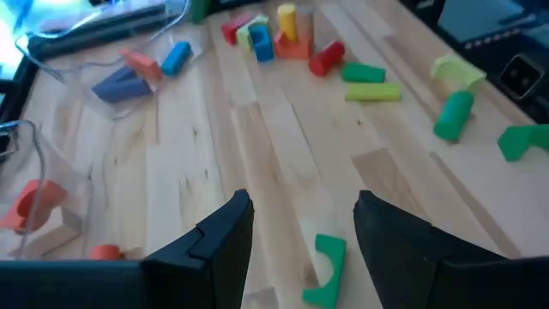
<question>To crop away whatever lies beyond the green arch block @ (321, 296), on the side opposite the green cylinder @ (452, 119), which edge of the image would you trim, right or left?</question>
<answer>left</answer>
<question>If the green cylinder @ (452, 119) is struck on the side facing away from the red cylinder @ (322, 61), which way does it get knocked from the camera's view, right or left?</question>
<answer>left</answer>
